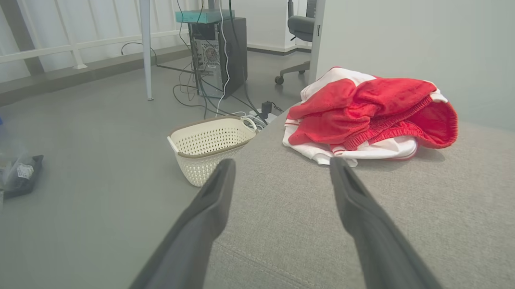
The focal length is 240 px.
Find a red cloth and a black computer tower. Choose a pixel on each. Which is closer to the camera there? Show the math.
Red cloth: at (379, 110), depth ≈ 34.0 cm
Black computer tower: at (208, 47), depth ≈ 107.6 cm
Compare the depths: 34.0 < 107.6
Answer: red cloth
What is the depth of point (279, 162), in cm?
35.5
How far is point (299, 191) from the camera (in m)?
0.304
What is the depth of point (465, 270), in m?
0.220
